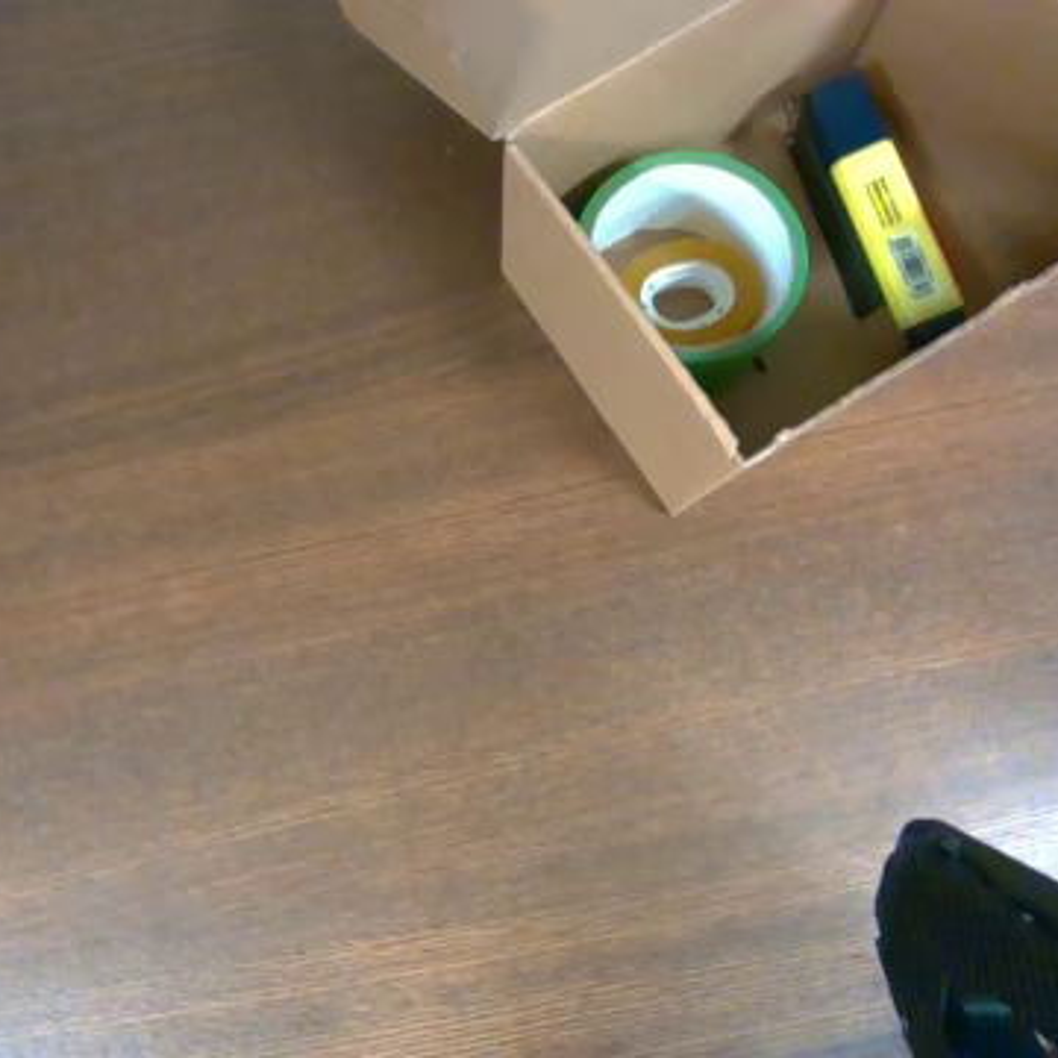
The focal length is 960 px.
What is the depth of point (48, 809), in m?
0.398
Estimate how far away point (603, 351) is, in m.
0.369
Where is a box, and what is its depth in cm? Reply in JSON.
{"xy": [1047, 148], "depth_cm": 36.5}
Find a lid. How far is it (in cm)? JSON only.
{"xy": [504, 57], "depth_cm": 33.9}
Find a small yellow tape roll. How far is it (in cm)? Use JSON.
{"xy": [700, 265], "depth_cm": 40.3}
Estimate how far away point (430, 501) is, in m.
0.412
